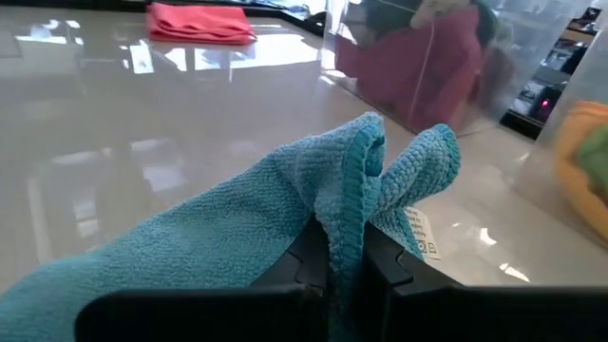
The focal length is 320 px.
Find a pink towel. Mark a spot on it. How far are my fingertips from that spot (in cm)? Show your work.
Where the fingertips would meet: at (340, 227), depth ≈ 10.9 cm
Pink towel: at (191, 24), depth ≈ 49.1 cm
Ahead = object depth − fingertip depth = 49.1 − 10.9 = 38.2 cm
Right of the fingertips ≈ -19.6 cm
Down from the fingertips ≈ -25.3 cm
Distance = √(ahead² + right² + down²) = √(38.2² + (-19.6)² + (-25.3)²) = 49.8 cm
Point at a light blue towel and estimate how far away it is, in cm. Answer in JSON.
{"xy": [210, 243], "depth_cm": 11.9}
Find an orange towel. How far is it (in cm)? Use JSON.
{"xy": [587, 115], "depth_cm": 23.9}
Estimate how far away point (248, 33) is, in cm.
51.4
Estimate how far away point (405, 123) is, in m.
0.35
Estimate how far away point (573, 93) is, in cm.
24.8
